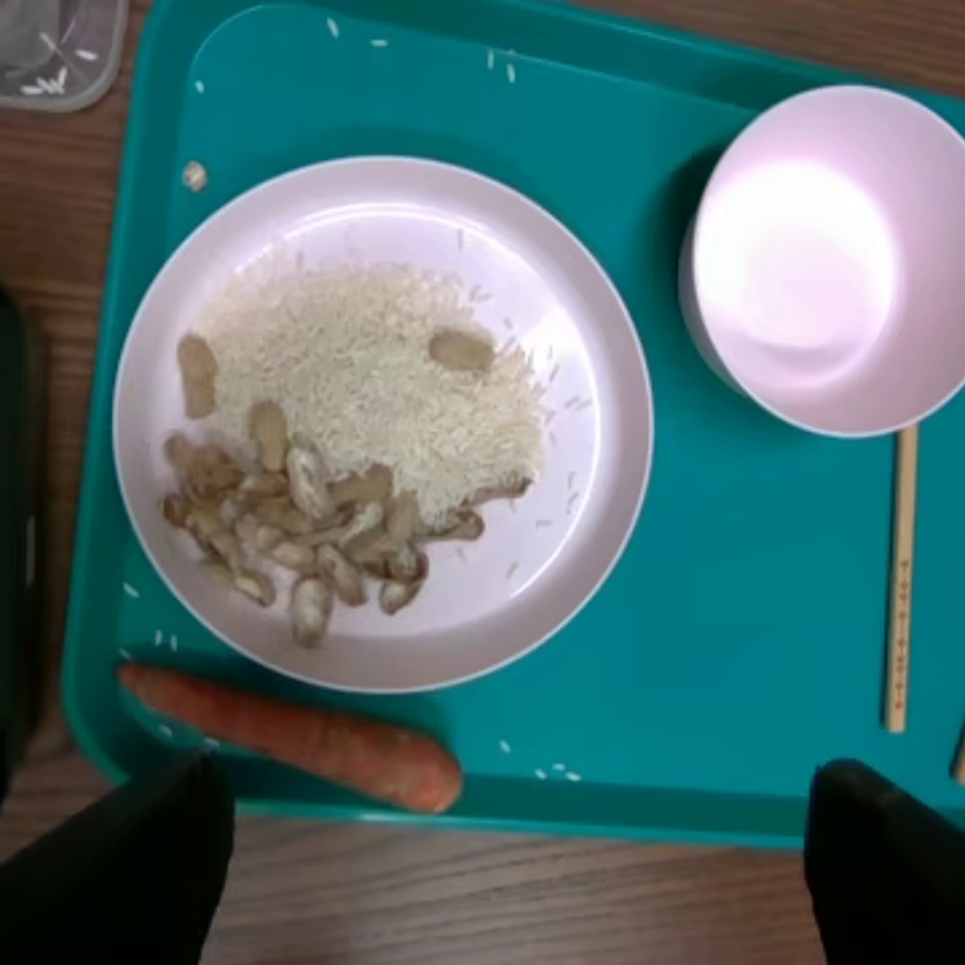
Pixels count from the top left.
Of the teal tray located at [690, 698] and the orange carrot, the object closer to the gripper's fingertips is the orange carrot.
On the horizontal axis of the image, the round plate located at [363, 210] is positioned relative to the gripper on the left.
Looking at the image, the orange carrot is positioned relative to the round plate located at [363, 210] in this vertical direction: down.
